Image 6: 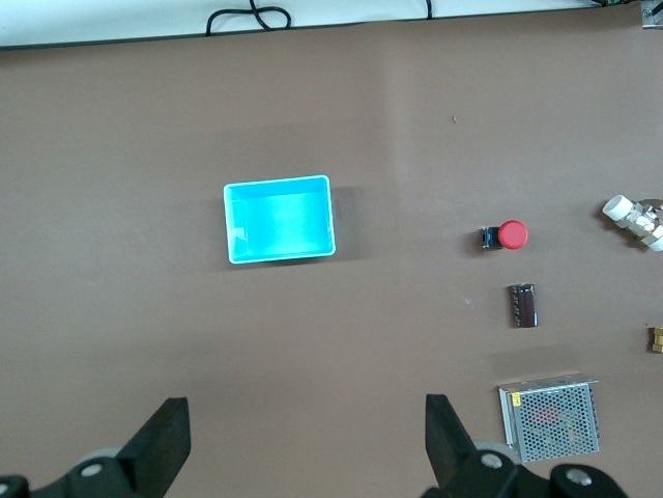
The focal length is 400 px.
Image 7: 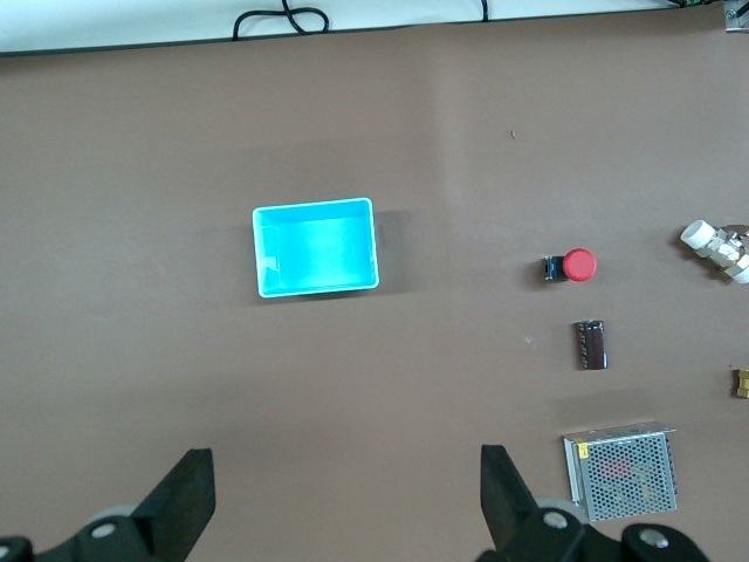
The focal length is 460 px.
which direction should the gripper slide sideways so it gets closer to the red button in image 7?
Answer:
Right.
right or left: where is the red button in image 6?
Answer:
Right.
